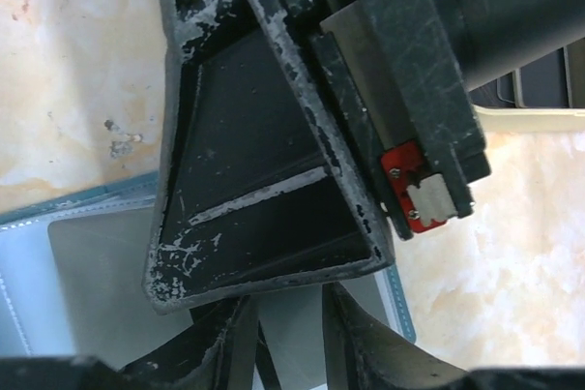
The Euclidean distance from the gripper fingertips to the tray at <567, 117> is 138 mm.
